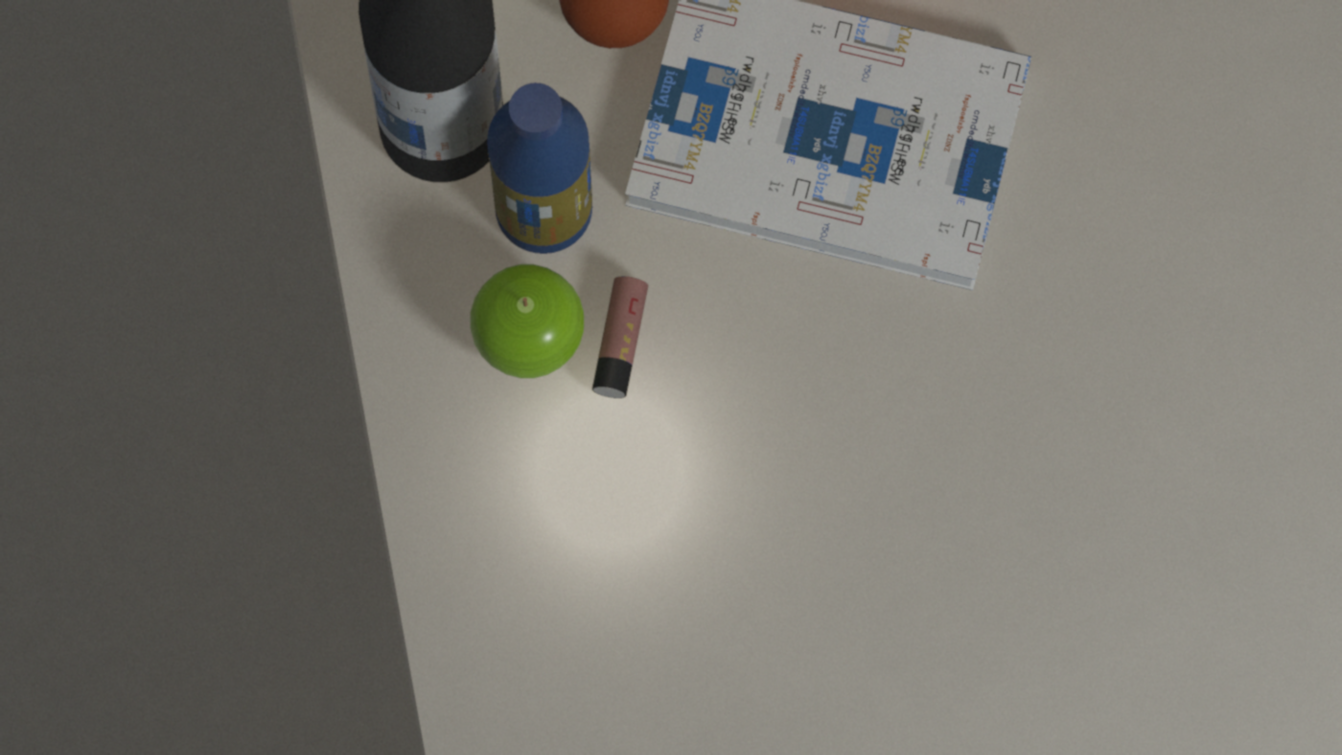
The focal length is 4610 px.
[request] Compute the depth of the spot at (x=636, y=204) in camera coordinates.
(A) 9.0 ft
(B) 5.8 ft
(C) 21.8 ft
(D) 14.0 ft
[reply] (A) 9.0 ft
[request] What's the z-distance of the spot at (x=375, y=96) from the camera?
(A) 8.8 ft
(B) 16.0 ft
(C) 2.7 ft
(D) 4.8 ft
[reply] (A) 8.8 ft
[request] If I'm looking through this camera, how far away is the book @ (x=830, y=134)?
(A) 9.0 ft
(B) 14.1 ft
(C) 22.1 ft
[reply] (A) 9.0 ft
